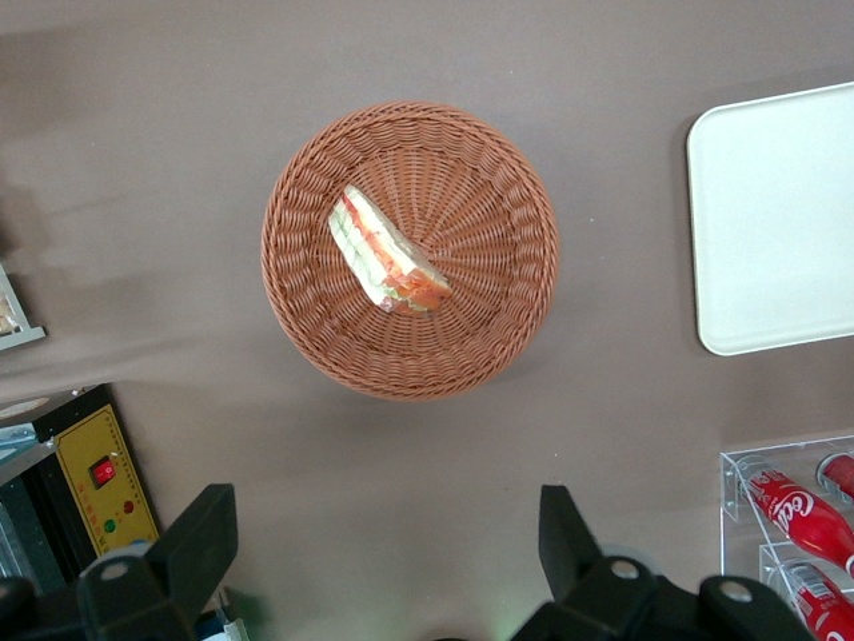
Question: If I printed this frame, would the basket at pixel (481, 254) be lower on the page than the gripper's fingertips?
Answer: no

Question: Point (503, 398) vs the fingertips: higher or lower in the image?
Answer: higher

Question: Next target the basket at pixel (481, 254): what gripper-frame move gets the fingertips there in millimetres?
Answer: 67 right, 64 up and 398 forward

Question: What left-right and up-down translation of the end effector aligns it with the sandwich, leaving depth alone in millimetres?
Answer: 26 left and 67 up

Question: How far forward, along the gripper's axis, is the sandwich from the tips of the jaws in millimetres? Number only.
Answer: 306

